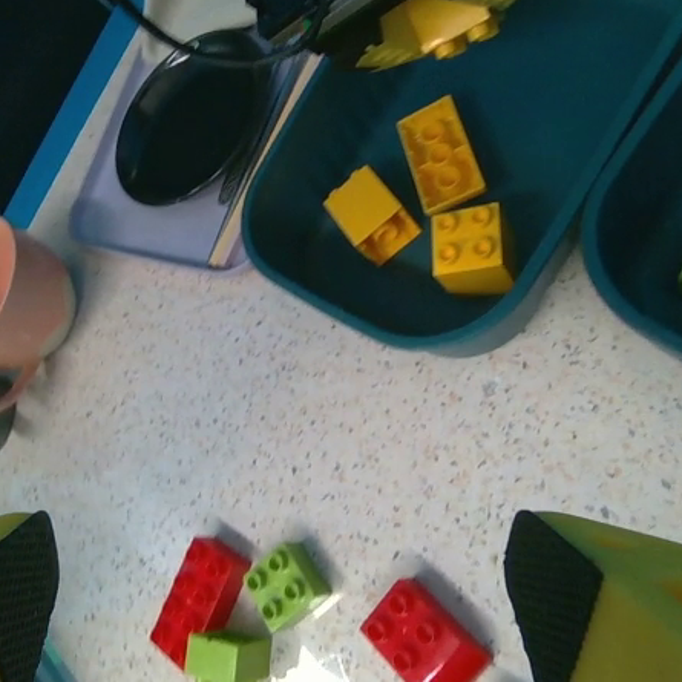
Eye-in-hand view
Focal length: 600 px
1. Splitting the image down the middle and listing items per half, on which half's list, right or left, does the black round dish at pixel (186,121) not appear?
Right.
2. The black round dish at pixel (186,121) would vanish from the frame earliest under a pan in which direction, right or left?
Right.
